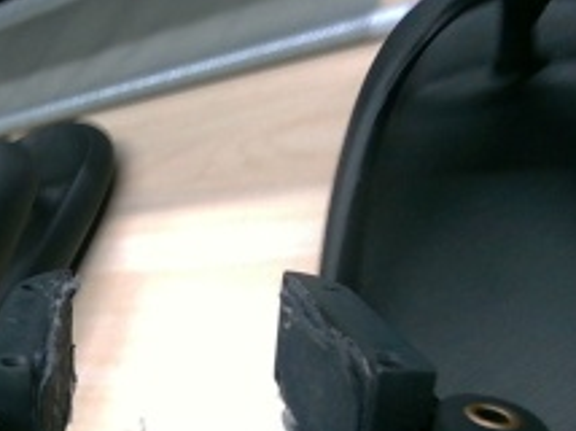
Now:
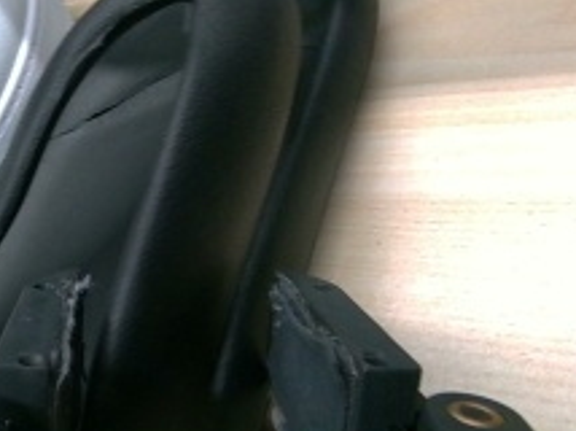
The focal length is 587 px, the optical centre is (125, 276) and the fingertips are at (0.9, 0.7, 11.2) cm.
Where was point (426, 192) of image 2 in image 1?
[128, 271]
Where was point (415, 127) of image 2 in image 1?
[127, 234]
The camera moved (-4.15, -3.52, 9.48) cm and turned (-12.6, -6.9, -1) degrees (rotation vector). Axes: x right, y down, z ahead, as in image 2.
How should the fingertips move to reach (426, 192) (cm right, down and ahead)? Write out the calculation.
Match in image 1: (128, 271)
Lens distortion: small
Without the rotation = (128, 271) rotated by (12.6, 6.9, 1) degrees = (202, 139)
Disparity in x = 202 − 426 = -224 px
Pixels from centre = 202 − 125 = 77 px
Depth = (focal length × move right − pixels from centre × move ahead) ÷ disparity = (587 × (-4.15) − 77 × 9.48) ÷ (-224) = (-2436.05 − 729.96) ÷ (-224) = -3166.01 ÷ (-224) = 14.1 cm
Right of the camera = (x − centre x) × depth ÷ focal length = (426 − 125) × 14.1 ÷ 587 = 7.2 cm
Down from the camera = (y − centre y) × depth ÷ focal length = (192 − 276) × 14.1 ÷ 587 = -2.0 cm
From the fingertips = (right, down, depth) − fingertips = (7.2, -2.0, 14.1) − (0.9, 0.7, 11.2) = (6.3, -2.7, 2.9) cm
Between the fingers? no
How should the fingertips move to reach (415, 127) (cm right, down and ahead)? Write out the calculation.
Match in image 1: (127, 234)
Lens distortion: small
Without the rotation = (127, 234) rotated by (12.6, 6.9, 1) degrees = (202, 100)
Disparity in x = 202 − 415 = -213 px
Pixels from centre = 202 − 125 = 77 px
Depth = (focal length × move right − pixels from centre × move ahead) ÷ disparity = (587 × (-4.15) − 77 × 9.48) ÷ (-213) = (-2436.05 − 729.96) ÷ (-213) = -3166.01 ÷ (-213) = 14.9 cm
Right of the camera = (x − centre x) × depth ÷ focal length = (415 − 125) × 14.9 ÷ 587 = 7.4 cm
Down from the camera = (y − centre y) × depth ÷ focal length = (127 − 276) × 14.9 ÷ 587 = -3.8 cm
From the fingertips = (right, down, depth) − fingertips = (7.4, -3.8, 14.9) − (0.9, 0.7, 11.2) = (6.5, -4.5, 3.7) cm
Between the fingers? no
